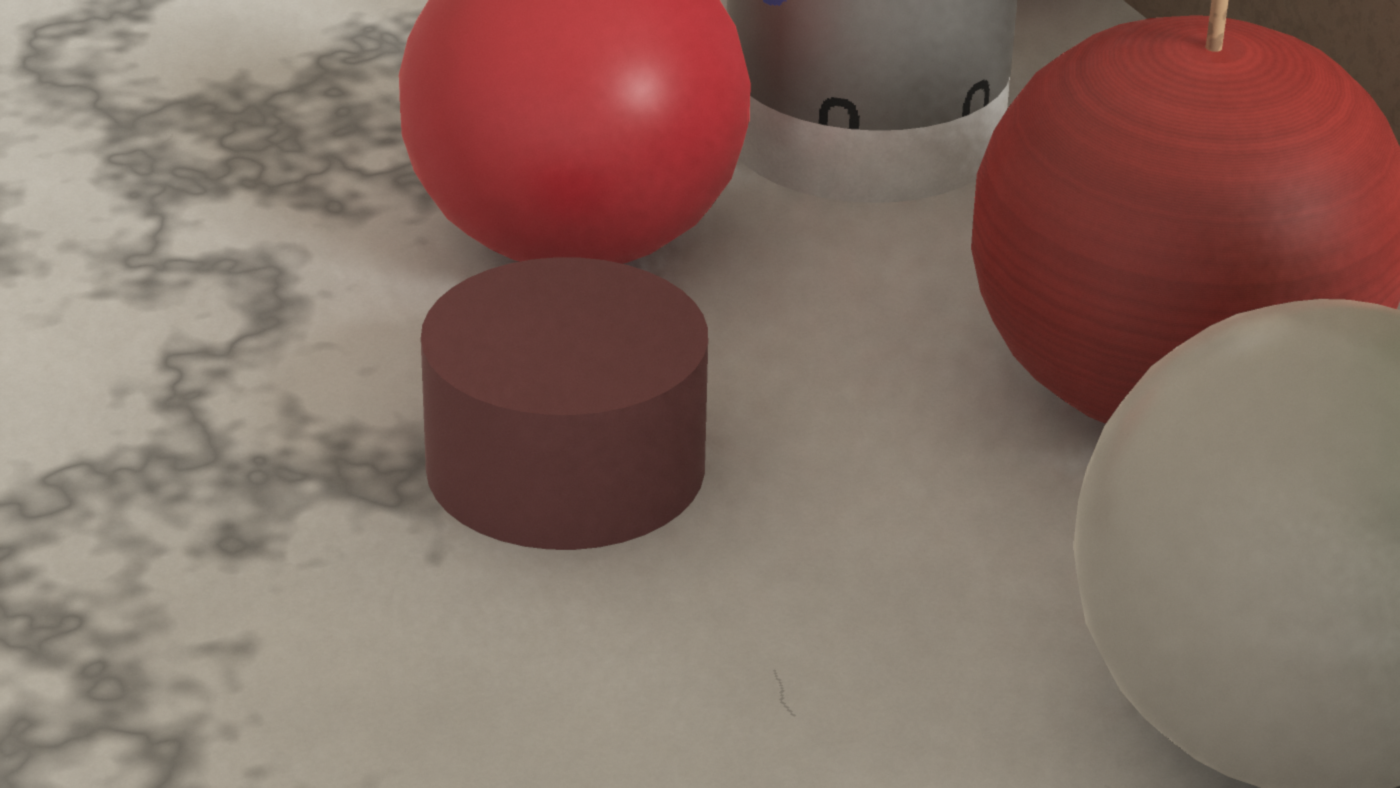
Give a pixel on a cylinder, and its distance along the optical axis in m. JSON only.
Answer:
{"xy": [564, 402], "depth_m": 0.443}

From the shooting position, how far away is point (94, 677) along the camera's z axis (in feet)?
1.401

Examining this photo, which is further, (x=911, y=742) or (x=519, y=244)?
(x=519, y=244)

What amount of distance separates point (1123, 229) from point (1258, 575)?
85 mm

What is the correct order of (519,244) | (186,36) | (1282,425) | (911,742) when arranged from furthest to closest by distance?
(186,36) > (519,244) > (911,742) > (1282,425)

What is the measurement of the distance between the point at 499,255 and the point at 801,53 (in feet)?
0.211

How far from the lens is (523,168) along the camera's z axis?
488 millimetres

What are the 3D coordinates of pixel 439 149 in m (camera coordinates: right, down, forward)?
(-0.043, -0.041, 0.495)

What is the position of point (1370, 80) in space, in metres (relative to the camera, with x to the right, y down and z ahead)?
(0.121, -0.057, 0.539)

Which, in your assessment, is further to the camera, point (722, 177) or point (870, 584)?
point (722, 177)

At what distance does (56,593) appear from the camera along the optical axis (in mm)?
443

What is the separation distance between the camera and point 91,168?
54.6 centimetres

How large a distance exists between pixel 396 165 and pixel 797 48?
0.257 ft

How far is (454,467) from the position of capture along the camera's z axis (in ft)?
1.490

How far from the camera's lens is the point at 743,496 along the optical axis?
0.466m

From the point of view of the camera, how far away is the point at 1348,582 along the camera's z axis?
370mm

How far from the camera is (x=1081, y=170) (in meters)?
0.448

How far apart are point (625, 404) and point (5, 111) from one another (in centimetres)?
17.8
